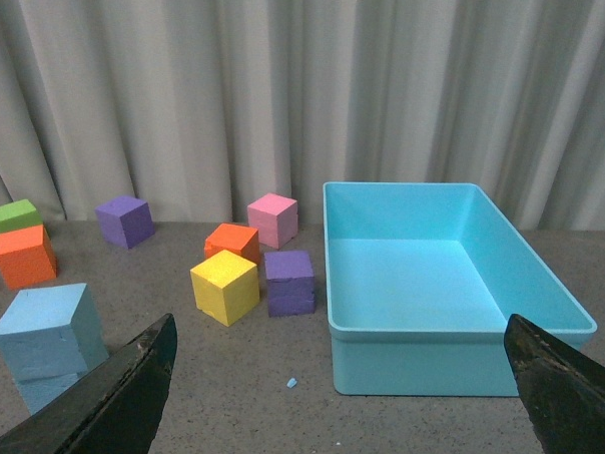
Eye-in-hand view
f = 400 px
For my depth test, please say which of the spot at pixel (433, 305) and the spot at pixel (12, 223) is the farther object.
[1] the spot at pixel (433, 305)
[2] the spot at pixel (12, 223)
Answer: [2]
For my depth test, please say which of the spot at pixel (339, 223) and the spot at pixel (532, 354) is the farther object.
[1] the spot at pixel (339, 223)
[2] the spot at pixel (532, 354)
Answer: [1]
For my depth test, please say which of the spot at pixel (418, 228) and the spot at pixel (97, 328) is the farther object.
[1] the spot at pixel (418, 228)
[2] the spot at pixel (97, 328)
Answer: [1]
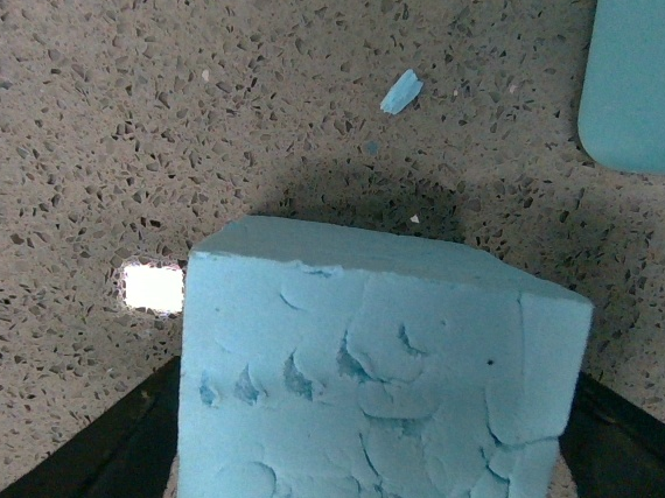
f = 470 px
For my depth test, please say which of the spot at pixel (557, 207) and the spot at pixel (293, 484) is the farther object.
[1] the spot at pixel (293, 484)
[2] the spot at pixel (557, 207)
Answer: [2]
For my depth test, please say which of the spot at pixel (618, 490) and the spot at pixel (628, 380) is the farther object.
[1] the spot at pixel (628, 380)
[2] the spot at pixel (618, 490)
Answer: [1]
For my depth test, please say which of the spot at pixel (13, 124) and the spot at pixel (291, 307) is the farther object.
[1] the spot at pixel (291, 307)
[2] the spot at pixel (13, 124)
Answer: [2]
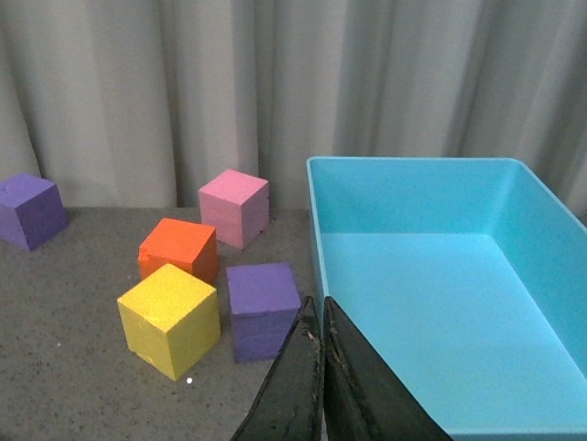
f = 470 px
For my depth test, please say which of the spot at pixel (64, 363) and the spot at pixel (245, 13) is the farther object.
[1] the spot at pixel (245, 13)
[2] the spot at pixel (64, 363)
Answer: [1]
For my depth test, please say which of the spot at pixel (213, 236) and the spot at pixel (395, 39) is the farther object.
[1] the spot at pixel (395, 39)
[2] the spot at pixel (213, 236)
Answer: [1]
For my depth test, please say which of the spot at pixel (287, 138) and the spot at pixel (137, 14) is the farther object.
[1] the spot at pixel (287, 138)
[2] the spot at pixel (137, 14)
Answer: [1]
